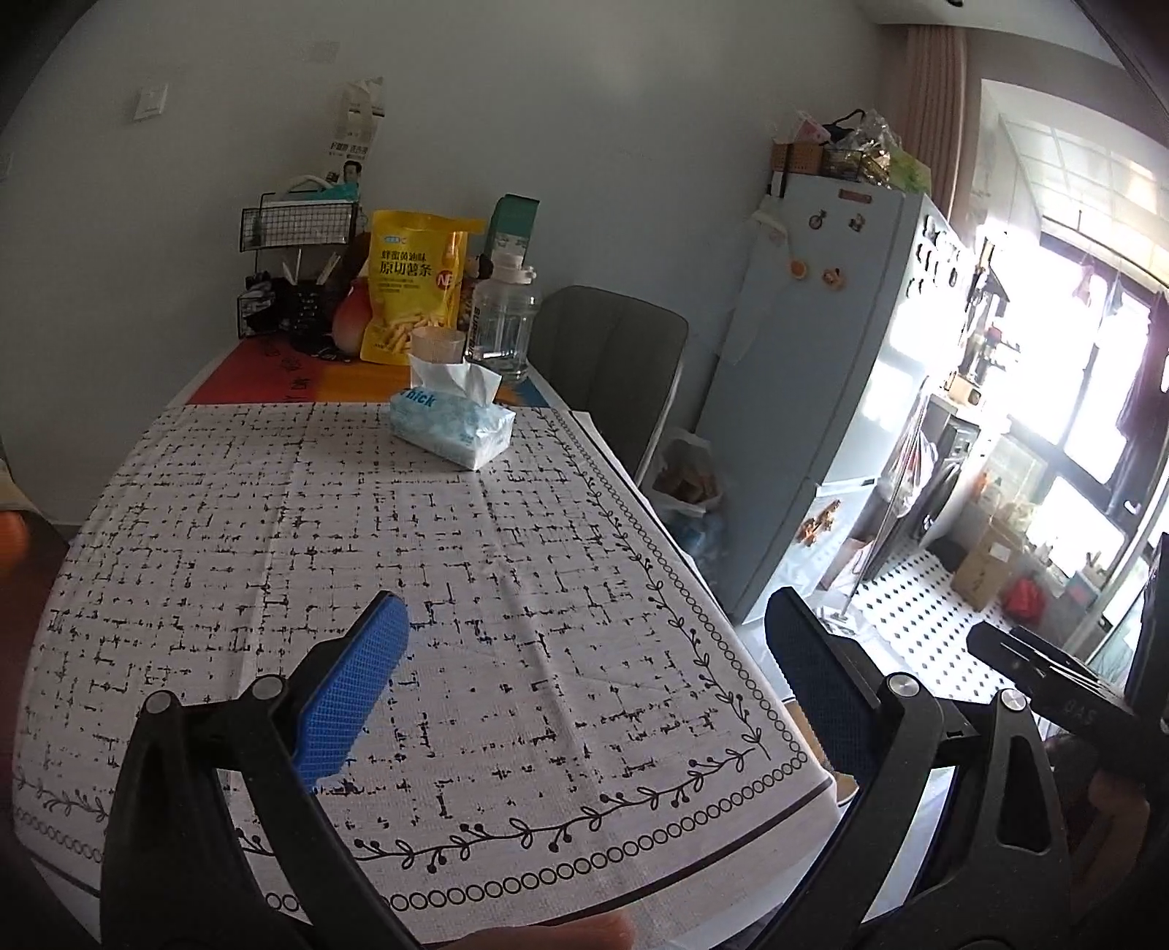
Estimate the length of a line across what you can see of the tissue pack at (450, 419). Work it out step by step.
Real size ≈ 11.9 cm
Edges: (434, 454), (477, 365)
Size in pixels = sqrt((477 - 434)^2 + (454 - 365)^2) = 99 px
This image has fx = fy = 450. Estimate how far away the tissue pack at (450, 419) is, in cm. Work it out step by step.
Depth = focal length * real size / size in pixels = 450 * 11.9 / 99 = 54.1 cm
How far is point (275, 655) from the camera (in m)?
0.250
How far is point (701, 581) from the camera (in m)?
0.450
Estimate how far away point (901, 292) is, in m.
0.850
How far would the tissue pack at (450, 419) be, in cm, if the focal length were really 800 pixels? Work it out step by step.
Depth = focal length * real size / size in pixels = 800 * 11.9 / 99 = 96.2 cm
